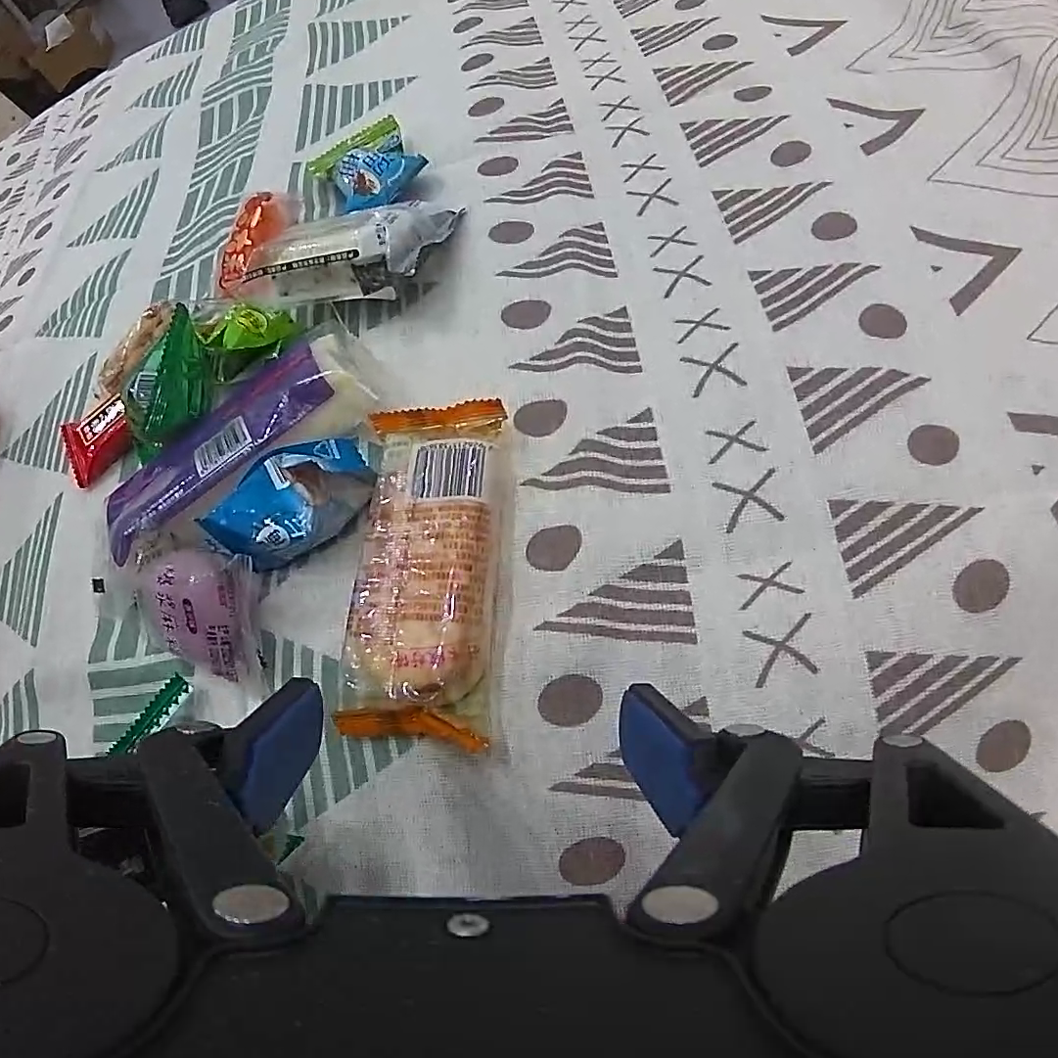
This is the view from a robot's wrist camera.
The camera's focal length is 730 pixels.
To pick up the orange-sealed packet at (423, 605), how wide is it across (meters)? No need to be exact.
Somewhere near 0.04 meters.
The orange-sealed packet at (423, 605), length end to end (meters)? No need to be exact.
It's about 0.10 meters long.
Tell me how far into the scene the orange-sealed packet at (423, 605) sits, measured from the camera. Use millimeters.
About 202 millimeters.
